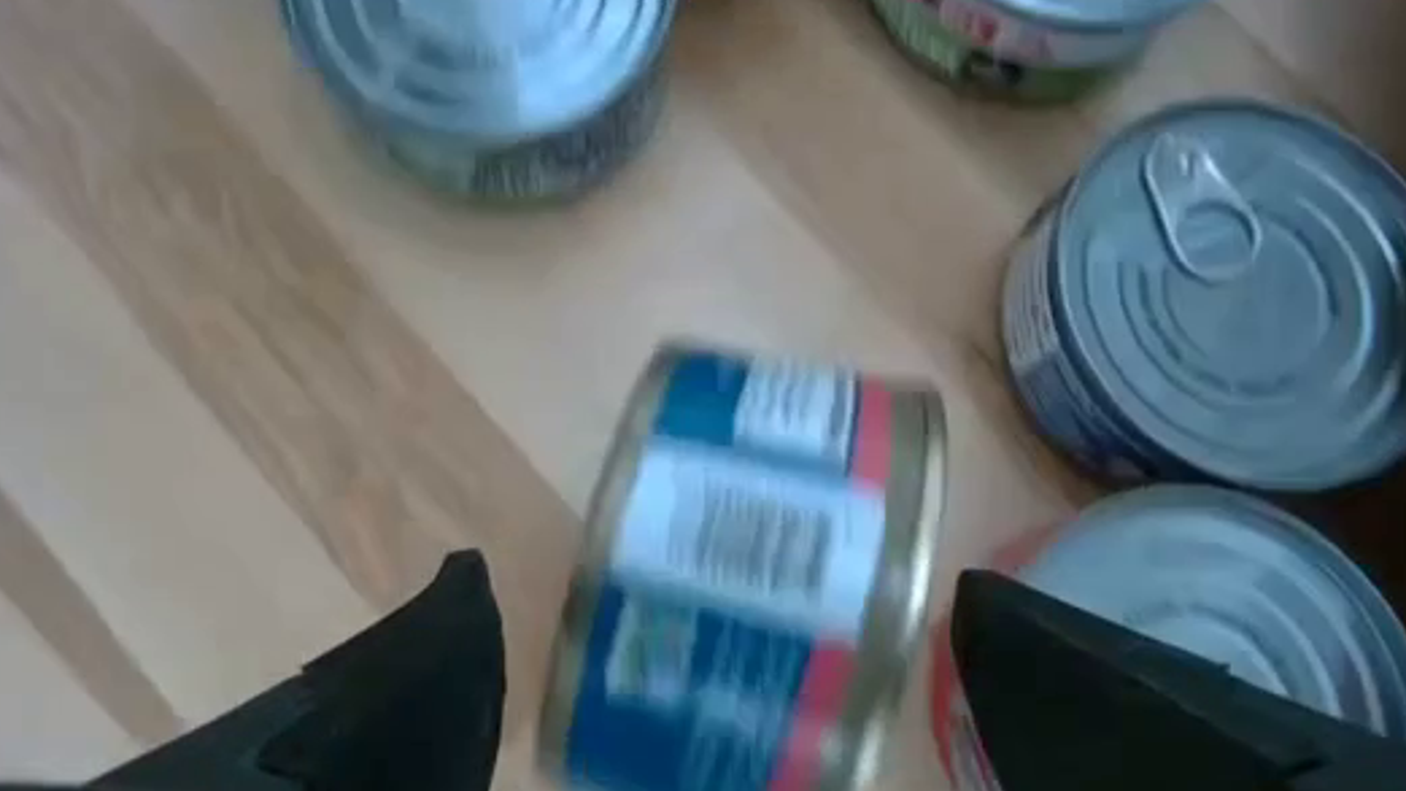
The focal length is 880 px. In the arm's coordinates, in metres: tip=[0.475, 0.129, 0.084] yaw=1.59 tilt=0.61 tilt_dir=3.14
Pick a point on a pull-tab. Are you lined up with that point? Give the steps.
Pull-tab: pixel (1207, 220)
Spot straight below the gripper: (743, 602)
Offset right in the image ≈ 0.107 m
Offset up in the image ≈ 0.086 m
Image right, in the arm's axes = (cos(yaw), sin(yaw)) = (cos(1.59), sin(1.59)) = (-0.019, 1.000)
Image up, in the arm's axes = (-sin(yaw), cos(yaw)) = (-1.000, -0.019)
Move = offset right × image right + offset up × image up = 0.107 × (-0.019, 1.000) + 0.086 × (-1.000, -0.019) = (-0.088, 0.105) m
Target = tip + move = (0.475, 0.129) + (-0.088, 0.105) = (0.387, 0.234) m
Length of the move = √((-0.088)² + 0.105²) = 0.137 m
Lined up (within 0.02 m)? 0.137 ≥ 0.02, so no
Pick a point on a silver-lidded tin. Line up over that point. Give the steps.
Silver-lidded tin: pixel (1215, 287)
Spot straight below the gripper: (743, 602)
Offset right in the image ≈ 0.106 m
Offset up in the image ≈ 0.070 m
Image right, in the arm's axes = (cos(yaw), sin(yaw)) = (cos(1.59), sin(1.59)) = (-0.019, 1.000)
Image up, in the arm's axes = (-sin(yaw), cos(yaw)) = (-1.000, -0.019)
Move = offset right × image right + offset up × image up = 0.106 × (-0.019, 1.000) + 0.070 × (-1.000, -0.019) = (-0.072, 0.105) m
Target = tip + move = (0.475, 0.129) + (-0.072, 0.105) = (0.403, 0.234) m
Length of the move = √((-0.072)² + 0.105²) = 0.127 m
Lined up before the move (within 0.02 m)? 0.127 ≥ 0.02, so no
